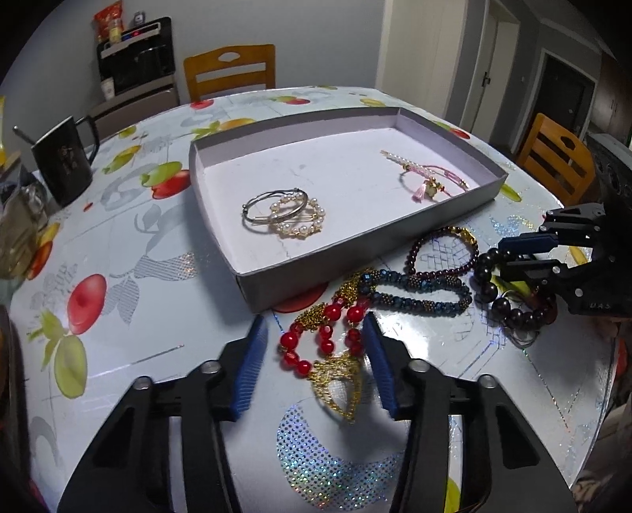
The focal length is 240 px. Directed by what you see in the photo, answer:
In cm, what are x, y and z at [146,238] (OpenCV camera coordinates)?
(-14.1, -1.9, 16.6)

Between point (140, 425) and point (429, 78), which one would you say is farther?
point (429, 78)

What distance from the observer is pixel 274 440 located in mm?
90

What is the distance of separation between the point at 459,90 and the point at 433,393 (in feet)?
8.658

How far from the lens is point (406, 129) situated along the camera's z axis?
0.992 ft

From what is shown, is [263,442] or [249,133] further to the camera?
[249,133]

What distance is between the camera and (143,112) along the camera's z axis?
638 mm

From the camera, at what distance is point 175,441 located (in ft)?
0.268

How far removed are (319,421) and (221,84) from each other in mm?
1189

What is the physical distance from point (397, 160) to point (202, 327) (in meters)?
0.253

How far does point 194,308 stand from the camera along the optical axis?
132mm

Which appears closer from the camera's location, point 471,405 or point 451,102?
point 471,405

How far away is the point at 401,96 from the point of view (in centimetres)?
154.7

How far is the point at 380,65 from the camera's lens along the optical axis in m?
1.227

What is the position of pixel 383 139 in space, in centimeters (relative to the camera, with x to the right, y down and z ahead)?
(8.9, -16.2, 28.5)

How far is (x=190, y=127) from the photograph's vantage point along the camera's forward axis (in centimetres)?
32.4

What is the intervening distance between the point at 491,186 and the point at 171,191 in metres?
0.316

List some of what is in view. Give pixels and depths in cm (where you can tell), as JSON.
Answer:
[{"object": "black mug", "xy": [63, 166]}, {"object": "pearl bracelet", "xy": [294, 221]}, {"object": "grey tray", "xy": [356, 245], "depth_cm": 12.9}, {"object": "pink cord bracelet", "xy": [431, 182]}, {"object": "blue bead bracelet", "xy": [419, 292]}, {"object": "gold heart", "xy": [336, 377], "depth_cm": 11.2}]
